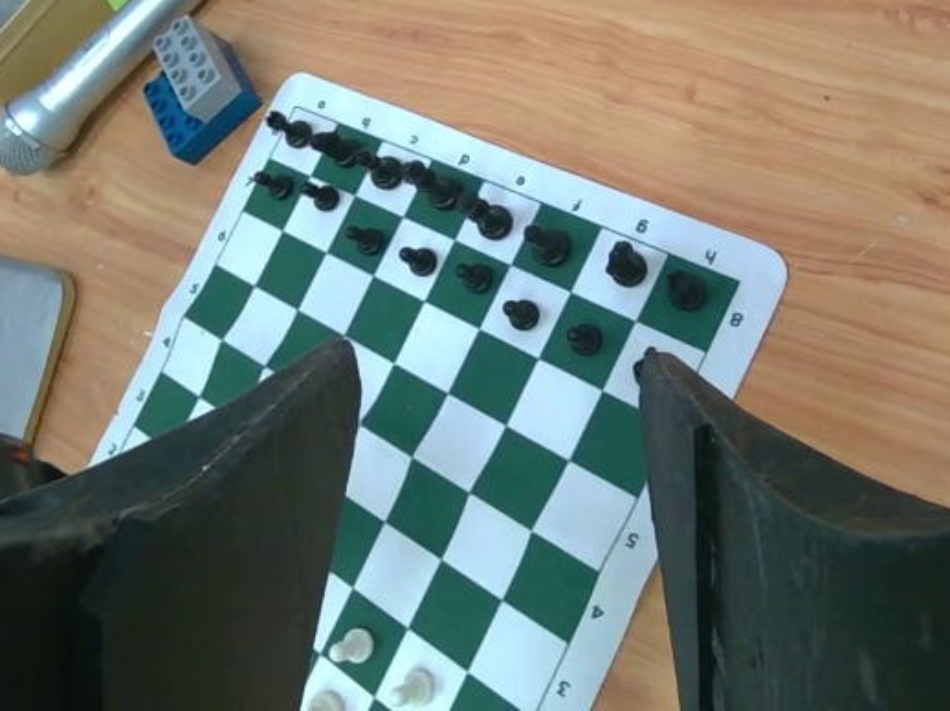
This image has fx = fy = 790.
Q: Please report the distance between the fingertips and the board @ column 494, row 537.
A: Distance is 0.258 metres.
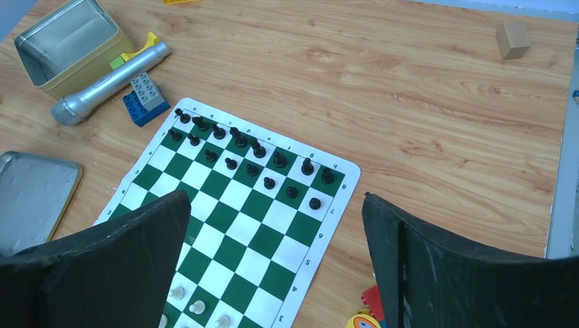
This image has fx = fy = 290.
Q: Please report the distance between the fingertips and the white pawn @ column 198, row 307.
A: Distance is 0.294 metres.
